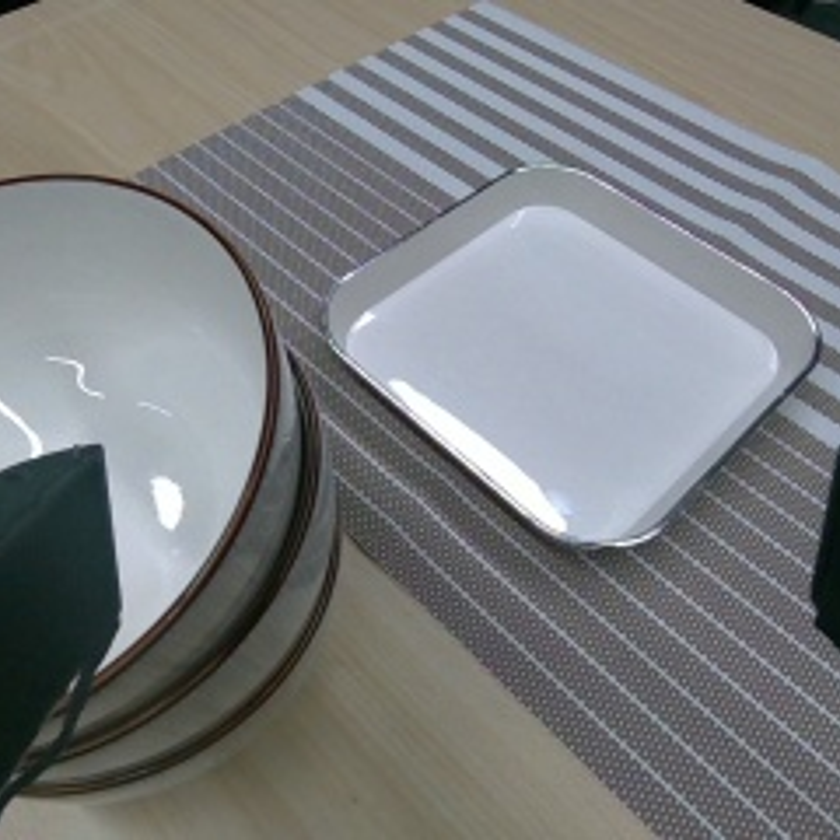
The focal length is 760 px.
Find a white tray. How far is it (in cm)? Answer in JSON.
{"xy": [575, 344], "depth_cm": 30.5}
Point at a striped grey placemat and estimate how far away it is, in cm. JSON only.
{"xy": [652, 642], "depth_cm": 23.7}
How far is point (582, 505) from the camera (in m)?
0.263
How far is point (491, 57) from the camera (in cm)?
43.1
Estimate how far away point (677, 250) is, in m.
0.323
